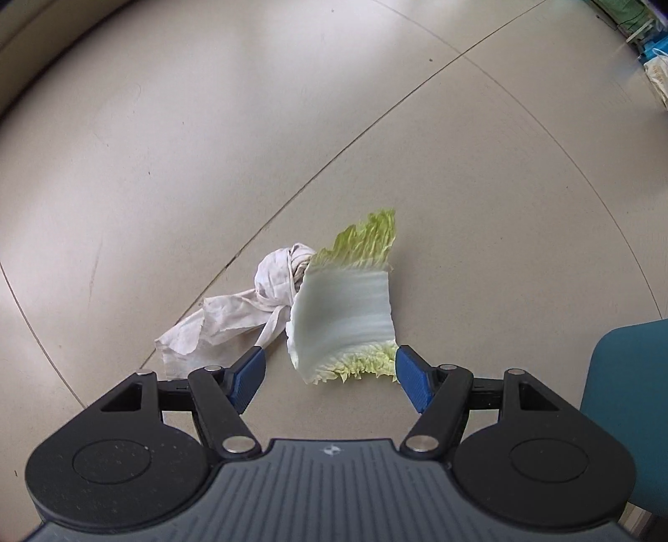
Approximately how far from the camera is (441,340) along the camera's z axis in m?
0.240

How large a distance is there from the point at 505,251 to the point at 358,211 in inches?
5.76

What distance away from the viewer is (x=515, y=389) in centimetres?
7.8

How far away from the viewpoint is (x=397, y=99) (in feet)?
0.919

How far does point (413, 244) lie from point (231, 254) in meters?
0.144

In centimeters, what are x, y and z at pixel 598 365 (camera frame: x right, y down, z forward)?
(27.4, 9.7, 23.1)

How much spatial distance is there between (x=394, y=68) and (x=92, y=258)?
0.355m

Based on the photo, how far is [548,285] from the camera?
0.270 m

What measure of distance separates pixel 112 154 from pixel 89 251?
95mm

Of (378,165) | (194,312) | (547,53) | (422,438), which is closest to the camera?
(422,438)

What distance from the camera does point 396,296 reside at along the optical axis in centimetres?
24.1

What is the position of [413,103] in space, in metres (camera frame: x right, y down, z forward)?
(0.079, -0.175, 0.283)

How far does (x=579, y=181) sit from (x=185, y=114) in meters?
0.472

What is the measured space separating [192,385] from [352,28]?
40.0cm

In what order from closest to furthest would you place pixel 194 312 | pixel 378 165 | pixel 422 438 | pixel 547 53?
pixel 422 438, pixel 194 312, pixel 378 165, pixel 547 53

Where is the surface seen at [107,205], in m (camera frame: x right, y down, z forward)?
(-0.200, -0.059, 0.214)

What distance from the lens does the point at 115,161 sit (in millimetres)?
222

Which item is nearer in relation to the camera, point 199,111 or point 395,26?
point 199,111

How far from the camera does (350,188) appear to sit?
0.826 feet

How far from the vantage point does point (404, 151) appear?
0.268m

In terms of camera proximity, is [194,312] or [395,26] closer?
[194,312]

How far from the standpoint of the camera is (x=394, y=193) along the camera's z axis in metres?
0.258
